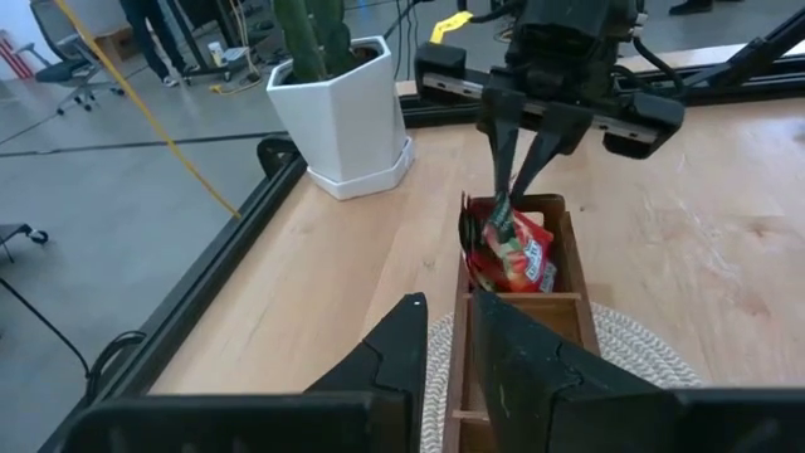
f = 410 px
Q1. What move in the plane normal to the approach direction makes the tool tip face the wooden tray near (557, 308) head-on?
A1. 79 mm to the right / 70 mm down

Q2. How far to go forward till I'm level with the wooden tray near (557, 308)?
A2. 113 mm

